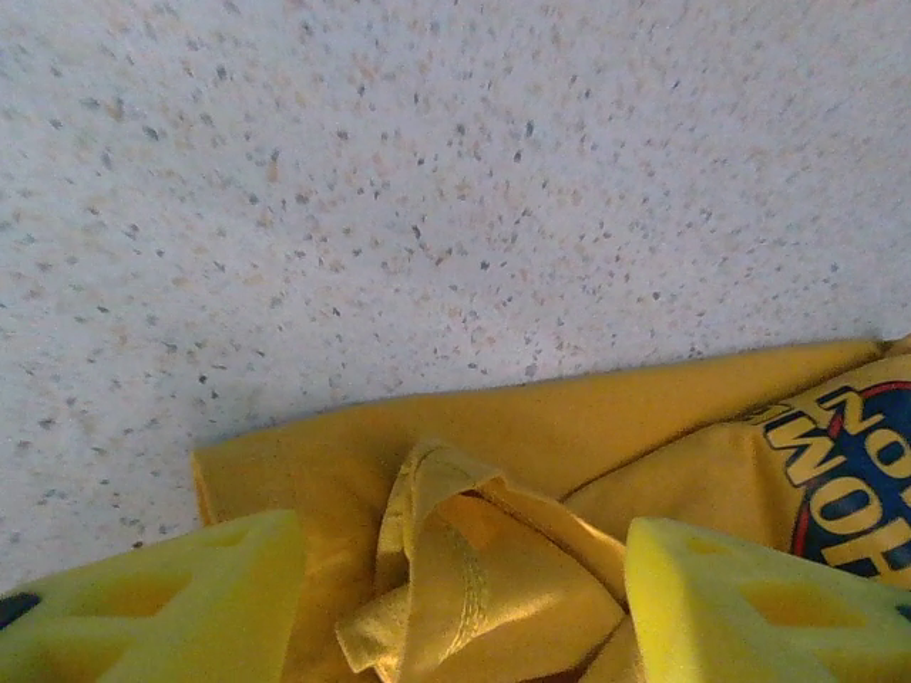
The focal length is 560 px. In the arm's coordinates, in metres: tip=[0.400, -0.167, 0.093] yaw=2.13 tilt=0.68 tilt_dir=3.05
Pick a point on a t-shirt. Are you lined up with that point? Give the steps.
T-shirt: at (470, 555)
Going straight down, the gripper lands at: (359, 476)
Error right in the image ≈ 0.020 m
Error up in the image ≈ -0.016 m
Image right, in the arm's axes = (cos(yaw), sin(yaw)) = (cos(2.13), sin(2.13)) = (-0.531, 0.848)
Image up, in the arm's axes = (-sin(yaw), cos(yaw)) = (-0.848, -0.531)
Move = error right * image right + error up * image up = 0.020 * (-0.531, 0.848) + (-0.016) * (-0.848, -0.531) = (0.003, 0.025) m
Target = tip + move = (0.400, -0.167) + (0.003, 0.025) = (0.403, -0.142) m
Length of the move = sqrt(0.003^2 + 0.025^2) = 0.025 m
Lined up (within 0.02 m)? 0.025 >= 0.02, so no
